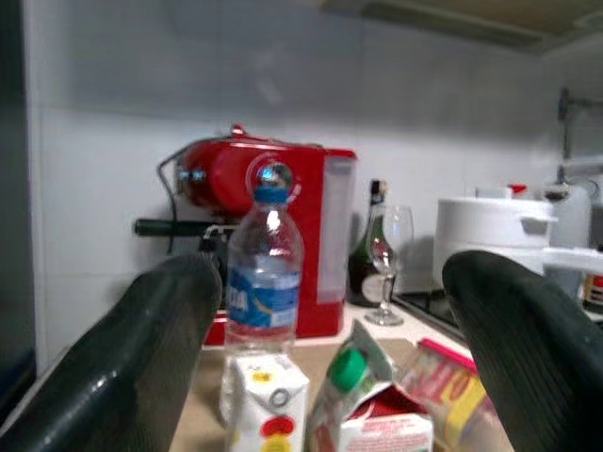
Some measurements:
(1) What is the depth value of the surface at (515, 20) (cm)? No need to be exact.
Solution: 79 cm.
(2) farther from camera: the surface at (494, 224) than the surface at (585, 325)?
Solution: Yes
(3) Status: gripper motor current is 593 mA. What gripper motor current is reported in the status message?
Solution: The reported gripper motor current is 593 mA.
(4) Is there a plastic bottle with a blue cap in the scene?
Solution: Yes, there is.
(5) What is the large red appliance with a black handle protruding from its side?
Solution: A coffee machine.
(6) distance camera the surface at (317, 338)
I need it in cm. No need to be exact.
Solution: I'd say 55 cm.
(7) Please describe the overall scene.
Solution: The photo shows a kitchen counter against a pale wall, with two dark gripper fingers in the foreground. Various items stand on the counter, including drink containers, food packaging and a red appliance. A white pot is visible on the right, near the hob.
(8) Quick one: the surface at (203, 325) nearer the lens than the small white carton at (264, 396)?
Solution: Yes
